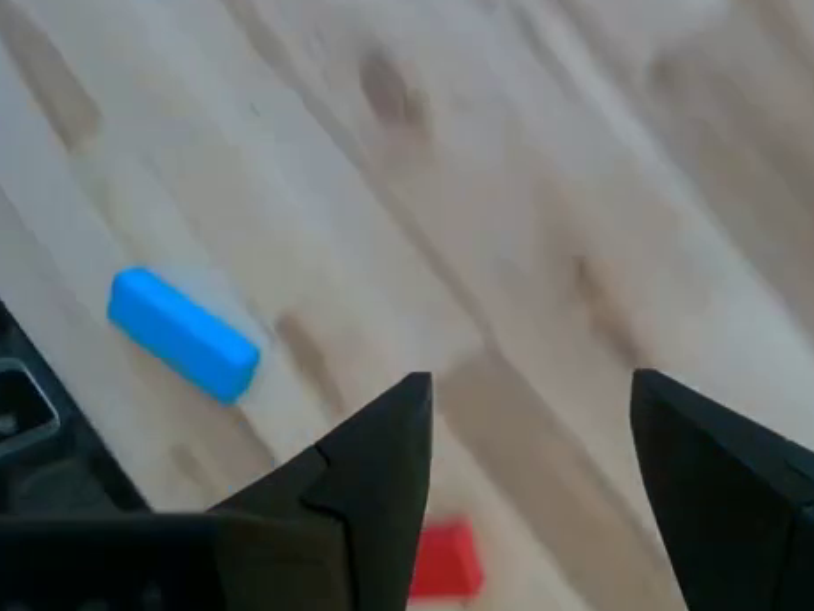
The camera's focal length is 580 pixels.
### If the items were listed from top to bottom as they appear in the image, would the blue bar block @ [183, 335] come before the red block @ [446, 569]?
Yes

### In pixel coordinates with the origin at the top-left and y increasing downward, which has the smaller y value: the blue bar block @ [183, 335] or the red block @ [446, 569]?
The blue bar block

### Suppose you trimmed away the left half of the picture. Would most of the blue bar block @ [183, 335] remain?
No

